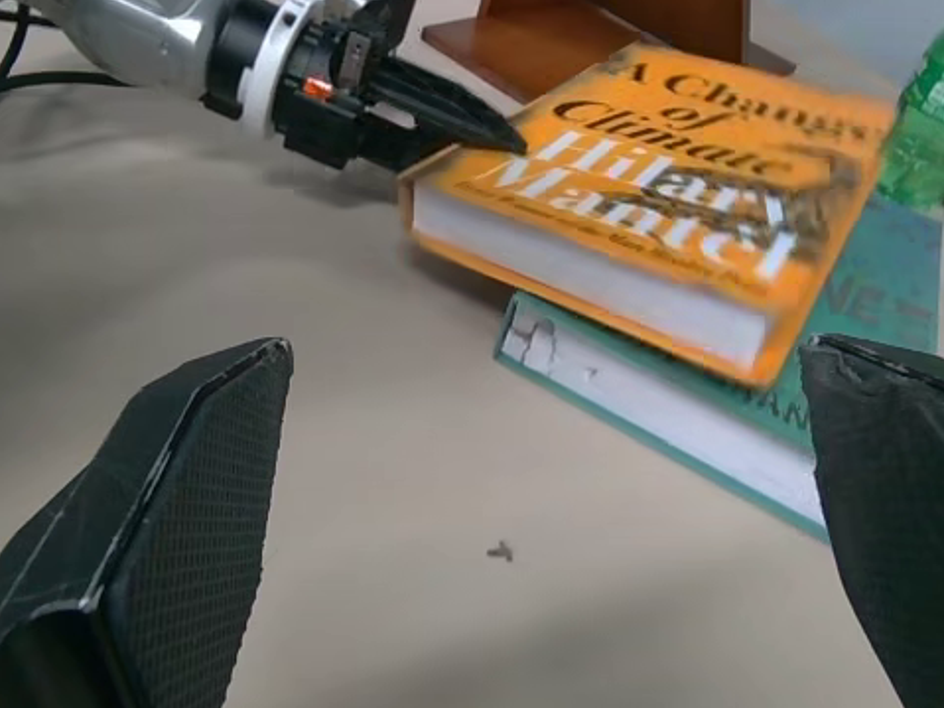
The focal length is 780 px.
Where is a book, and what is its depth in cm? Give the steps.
Pixel: (686, 194)
Endpoints: (517, 118), (836, 253)
Apparent span = √((836 - 517)² + (253 - 118)²) = 346 px
Physical span ≈ 15.6 cm
Distance = focal length · physical span / apparent span = 780 · 15.6 / 346 = 35.2 cm
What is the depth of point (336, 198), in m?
0.385
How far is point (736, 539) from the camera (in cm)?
28.0
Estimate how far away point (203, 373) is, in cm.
8.3
